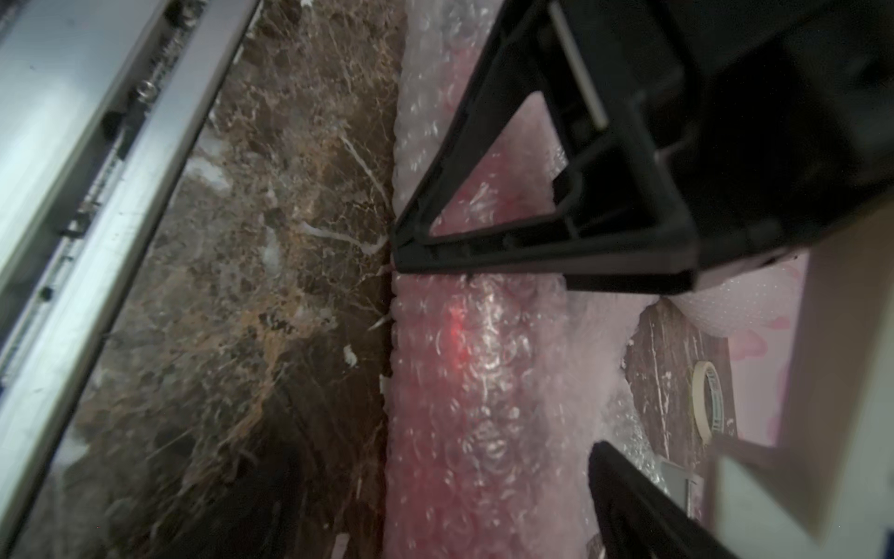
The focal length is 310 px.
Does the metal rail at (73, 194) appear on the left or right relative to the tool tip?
Left
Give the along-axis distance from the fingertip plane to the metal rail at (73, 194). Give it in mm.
About 21 millimetres
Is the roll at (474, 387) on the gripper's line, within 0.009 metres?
No
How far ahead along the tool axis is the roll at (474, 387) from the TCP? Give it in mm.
About 10 millimetres
